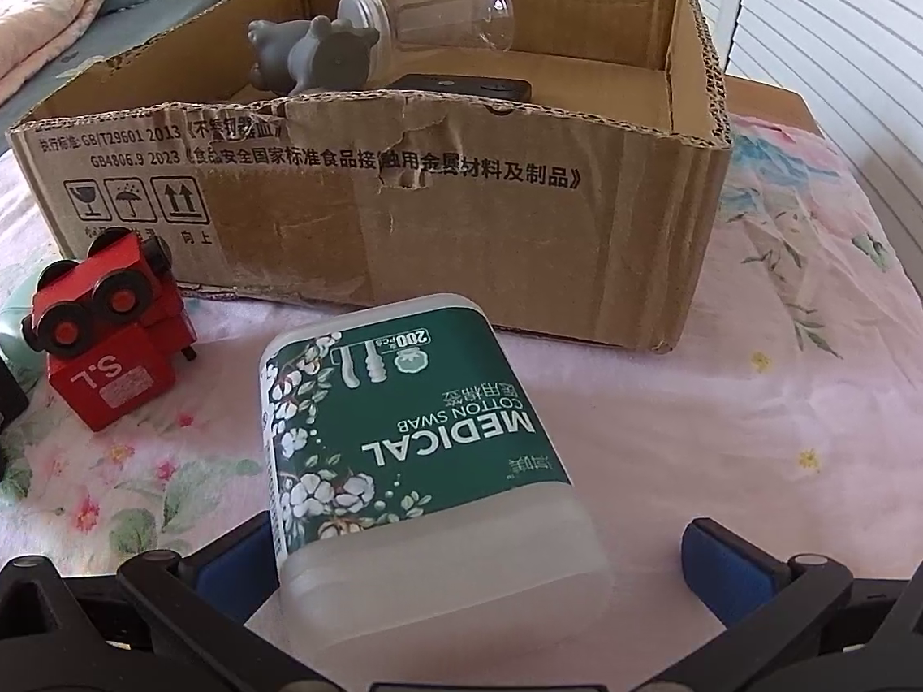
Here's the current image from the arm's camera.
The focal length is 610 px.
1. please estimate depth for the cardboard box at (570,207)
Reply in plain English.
5.9 inches, roughly.
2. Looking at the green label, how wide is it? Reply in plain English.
Roughly 2.3 inches.
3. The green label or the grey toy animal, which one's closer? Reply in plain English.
Looks like the green label.
